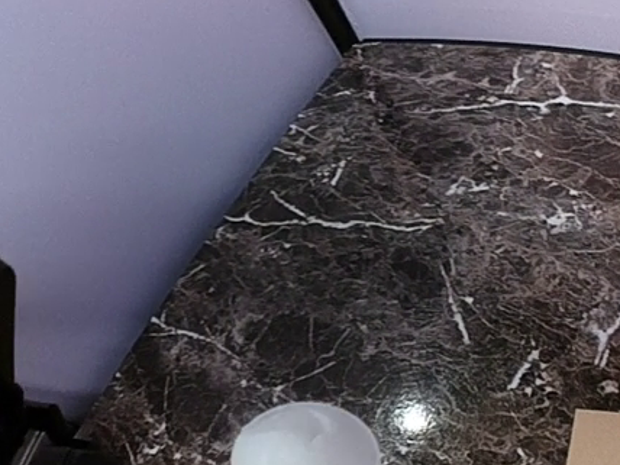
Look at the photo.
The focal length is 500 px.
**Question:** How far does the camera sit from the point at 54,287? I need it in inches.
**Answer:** About 20.9 in.

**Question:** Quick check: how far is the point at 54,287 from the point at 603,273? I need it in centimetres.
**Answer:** About 57.1 cm.

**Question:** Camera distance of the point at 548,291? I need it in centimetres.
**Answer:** About 38.0 cm.

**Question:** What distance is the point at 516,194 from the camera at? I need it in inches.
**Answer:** About 17.7 in.

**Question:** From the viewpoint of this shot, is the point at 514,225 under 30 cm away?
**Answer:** No.

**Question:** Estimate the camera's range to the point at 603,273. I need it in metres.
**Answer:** About 0.364 m.

